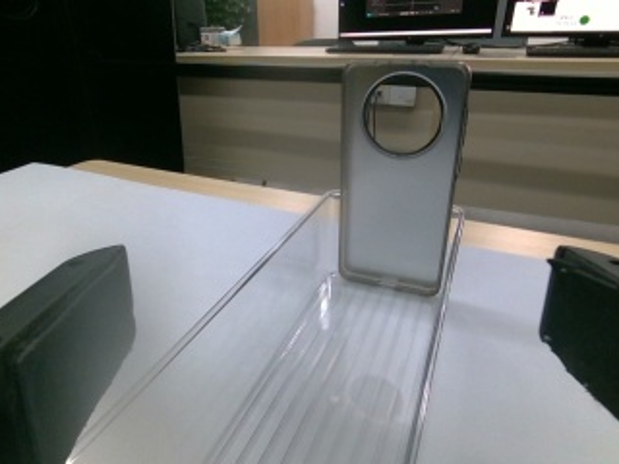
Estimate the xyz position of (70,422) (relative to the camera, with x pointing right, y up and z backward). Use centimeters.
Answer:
(-3.8, -3.0, -6.5)

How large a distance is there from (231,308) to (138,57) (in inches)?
54.60

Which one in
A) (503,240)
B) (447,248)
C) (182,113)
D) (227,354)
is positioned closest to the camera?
(227,354)

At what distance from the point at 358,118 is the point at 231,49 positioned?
1.88 m

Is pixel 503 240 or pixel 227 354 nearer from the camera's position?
pixel 227 354

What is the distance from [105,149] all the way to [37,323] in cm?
165.1

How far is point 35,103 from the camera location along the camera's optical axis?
1358 mm

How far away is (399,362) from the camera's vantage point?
260 millimetres

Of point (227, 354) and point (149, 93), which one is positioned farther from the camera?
point (149, 93)

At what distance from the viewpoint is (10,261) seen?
37.2 centimetres

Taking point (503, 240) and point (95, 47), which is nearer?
point (503, 240)

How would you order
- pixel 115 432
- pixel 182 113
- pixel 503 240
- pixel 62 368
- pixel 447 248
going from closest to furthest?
pixel 62 368 → pixel 115 432 → pixel 447 248 → pixel 503 240 → pixel 182 113

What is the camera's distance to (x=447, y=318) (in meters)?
0.30

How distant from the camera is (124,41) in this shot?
52.37 inches

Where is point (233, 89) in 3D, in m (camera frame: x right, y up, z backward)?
(-0.299, 0.556, -1.633)

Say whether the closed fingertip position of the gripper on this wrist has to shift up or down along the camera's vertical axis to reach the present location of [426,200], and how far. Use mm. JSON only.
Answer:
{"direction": "up", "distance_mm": 28}

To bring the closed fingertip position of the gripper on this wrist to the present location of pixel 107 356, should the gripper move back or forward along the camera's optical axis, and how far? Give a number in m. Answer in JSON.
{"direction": "back", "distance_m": 0.036}

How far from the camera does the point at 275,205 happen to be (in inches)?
20.95

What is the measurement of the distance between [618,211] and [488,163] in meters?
0.42

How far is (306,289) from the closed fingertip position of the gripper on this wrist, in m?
0.20

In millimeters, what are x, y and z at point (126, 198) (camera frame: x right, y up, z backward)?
(-221, 41, -501)

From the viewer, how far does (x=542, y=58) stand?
116.0 cm

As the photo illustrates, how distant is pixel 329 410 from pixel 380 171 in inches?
6.31

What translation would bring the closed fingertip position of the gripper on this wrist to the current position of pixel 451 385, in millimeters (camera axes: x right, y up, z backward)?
(76, -82, -131)

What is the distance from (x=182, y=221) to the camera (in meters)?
0.44

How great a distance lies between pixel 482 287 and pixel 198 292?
0.22m

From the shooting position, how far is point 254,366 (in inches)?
10.14
